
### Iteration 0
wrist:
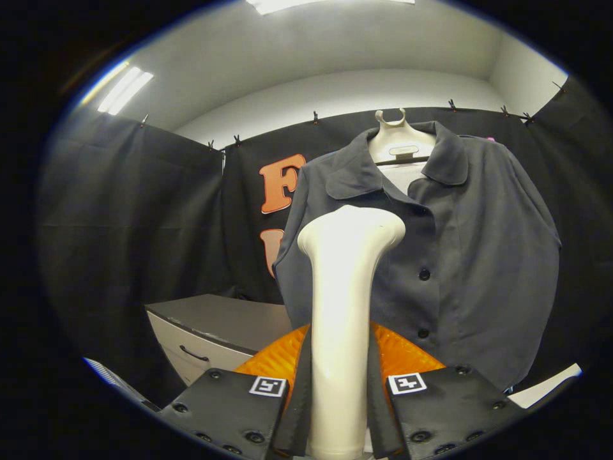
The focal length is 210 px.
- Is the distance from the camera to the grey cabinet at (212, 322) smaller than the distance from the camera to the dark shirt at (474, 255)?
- No

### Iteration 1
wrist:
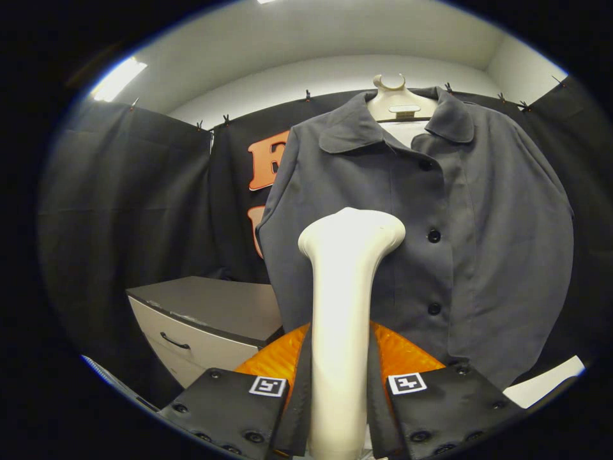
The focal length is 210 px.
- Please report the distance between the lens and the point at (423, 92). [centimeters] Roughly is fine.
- ~25 centimetres
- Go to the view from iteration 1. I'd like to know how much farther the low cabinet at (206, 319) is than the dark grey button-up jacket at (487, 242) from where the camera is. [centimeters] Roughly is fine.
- ~16 centimetres

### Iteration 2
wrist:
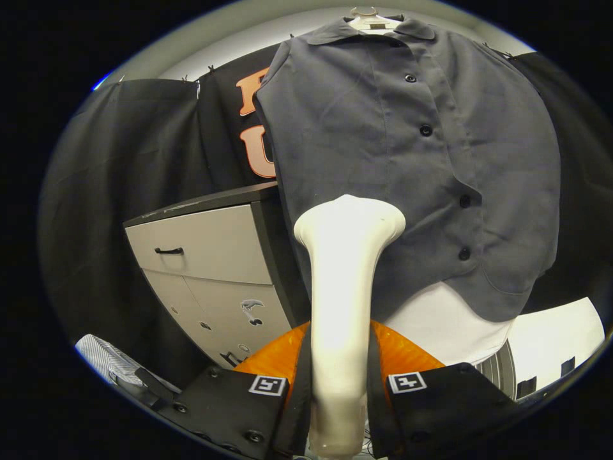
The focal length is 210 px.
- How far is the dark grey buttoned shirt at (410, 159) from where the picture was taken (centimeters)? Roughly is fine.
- ~21 centimetres
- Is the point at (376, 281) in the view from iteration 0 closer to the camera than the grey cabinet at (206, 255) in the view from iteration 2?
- Yes
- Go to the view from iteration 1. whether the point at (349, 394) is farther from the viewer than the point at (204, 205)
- No

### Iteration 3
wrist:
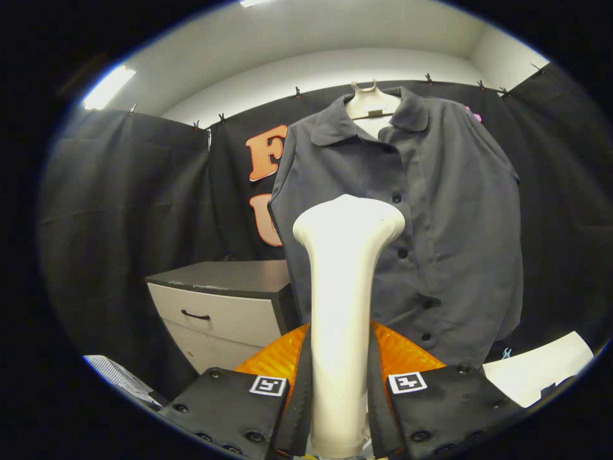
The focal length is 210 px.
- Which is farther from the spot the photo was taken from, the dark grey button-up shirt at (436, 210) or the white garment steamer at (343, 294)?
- The dark grey button-up shirt
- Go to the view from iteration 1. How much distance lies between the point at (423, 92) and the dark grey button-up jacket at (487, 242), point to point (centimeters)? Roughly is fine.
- ~31 centimetres
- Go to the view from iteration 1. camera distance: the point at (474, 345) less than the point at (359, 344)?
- No

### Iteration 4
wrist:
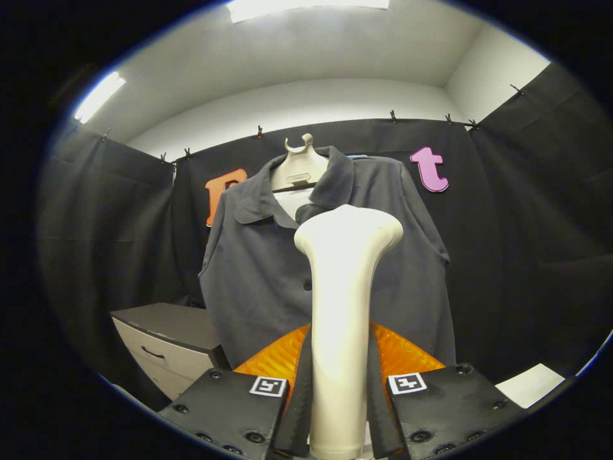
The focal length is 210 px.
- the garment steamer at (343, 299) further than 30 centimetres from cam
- No
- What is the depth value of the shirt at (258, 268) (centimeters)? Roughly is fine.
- ~36 centimetres
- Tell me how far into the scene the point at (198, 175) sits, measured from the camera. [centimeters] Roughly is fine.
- ~123 centimetres

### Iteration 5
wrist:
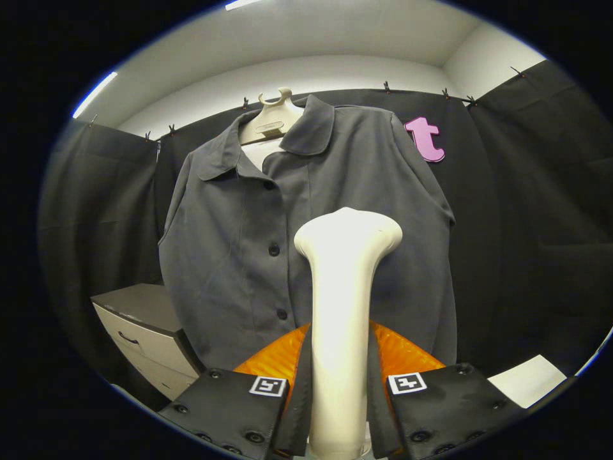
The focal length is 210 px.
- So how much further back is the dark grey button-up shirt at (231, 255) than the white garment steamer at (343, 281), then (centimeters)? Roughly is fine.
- ~16 centimetres
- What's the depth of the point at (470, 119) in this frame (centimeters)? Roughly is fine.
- ~71 centimetres
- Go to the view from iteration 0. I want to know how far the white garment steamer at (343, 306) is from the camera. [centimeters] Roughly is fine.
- ~11 centimetres
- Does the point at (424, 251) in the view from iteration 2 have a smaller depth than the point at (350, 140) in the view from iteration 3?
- Yes
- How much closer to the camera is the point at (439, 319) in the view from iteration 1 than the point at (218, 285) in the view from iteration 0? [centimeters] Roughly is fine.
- 93 centimetres
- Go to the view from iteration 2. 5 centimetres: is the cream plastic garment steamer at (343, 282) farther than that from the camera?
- Yes
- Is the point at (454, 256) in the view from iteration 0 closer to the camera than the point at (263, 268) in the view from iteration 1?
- Yes
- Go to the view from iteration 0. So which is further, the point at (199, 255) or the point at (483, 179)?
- The point at (199, 255)
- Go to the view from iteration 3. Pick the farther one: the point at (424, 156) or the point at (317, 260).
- The point at (424, 156)
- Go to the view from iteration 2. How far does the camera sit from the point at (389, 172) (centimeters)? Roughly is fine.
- ~22 centimetres
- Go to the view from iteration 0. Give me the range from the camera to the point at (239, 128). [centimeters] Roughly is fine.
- ~182 centimetres
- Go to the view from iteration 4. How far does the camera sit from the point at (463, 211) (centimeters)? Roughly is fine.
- ~79 centimetres
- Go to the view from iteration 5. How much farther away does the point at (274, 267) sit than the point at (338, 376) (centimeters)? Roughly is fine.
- ~18 centimetres
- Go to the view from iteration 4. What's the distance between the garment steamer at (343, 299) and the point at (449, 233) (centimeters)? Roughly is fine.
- ~93 centimetres
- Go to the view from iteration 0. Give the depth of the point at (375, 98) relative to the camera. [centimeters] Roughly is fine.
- ~135 centimetres
